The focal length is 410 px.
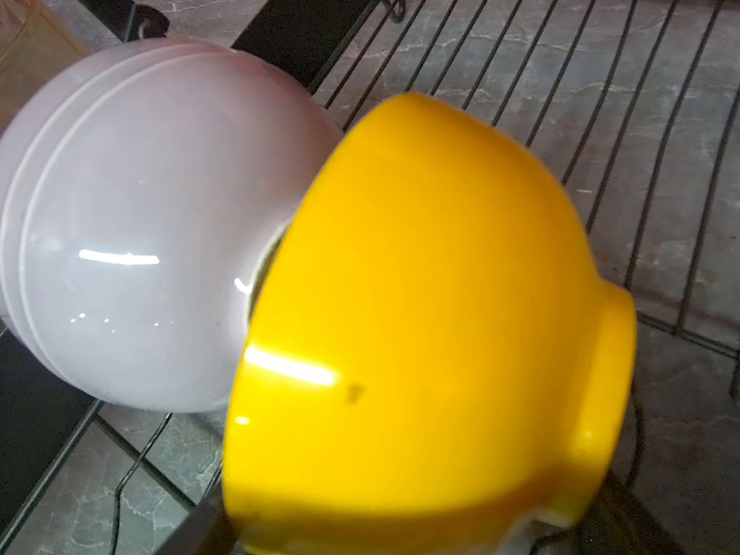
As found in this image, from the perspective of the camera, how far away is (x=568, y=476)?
7.0 cm

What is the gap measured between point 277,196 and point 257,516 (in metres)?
0.064

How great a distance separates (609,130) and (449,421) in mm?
164

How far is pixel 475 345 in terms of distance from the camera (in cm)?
6.1

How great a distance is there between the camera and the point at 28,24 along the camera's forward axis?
0.673ft

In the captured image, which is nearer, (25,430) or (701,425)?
(701,425)

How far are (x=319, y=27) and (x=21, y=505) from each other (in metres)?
0.230

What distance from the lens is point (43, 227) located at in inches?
3.83

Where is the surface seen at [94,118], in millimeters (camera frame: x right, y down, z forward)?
(-62, -35, 98)

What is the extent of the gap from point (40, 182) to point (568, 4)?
0.222 m

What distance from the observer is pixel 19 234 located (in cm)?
9.9

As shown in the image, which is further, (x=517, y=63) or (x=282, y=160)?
(x=517, y=63)

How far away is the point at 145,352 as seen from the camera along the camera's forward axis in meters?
0.102

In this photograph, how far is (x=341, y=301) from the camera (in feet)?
0.204

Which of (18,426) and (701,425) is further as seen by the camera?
(18,426)

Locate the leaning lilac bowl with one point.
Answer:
(129,236)

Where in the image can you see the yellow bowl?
(421, 338)

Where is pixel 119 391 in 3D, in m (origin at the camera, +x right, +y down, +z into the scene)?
(-0.060, 0.025, 0.110)

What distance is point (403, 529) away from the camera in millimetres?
65
